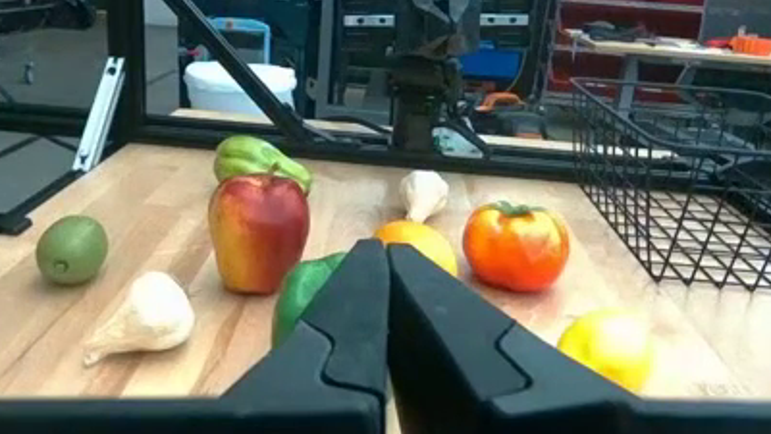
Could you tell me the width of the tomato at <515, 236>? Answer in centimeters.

~7.8 centimetres.

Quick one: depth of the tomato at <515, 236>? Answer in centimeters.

~47.2 centimetres.

